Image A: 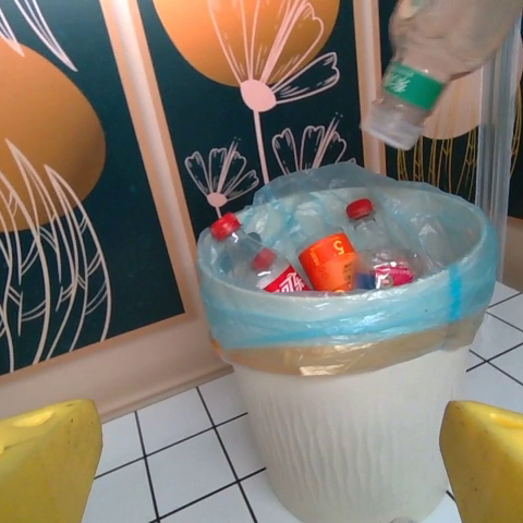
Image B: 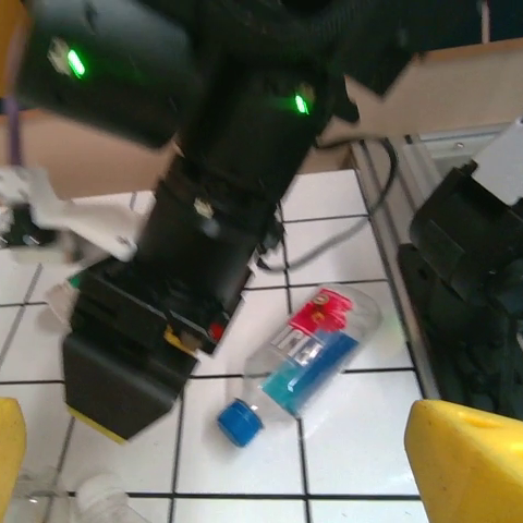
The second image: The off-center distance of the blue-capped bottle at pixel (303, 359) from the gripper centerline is 7 centimeters to the right.
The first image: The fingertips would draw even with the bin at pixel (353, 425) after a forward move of 19 centimeters.
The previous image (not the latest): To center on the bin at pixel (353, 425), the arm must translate right.
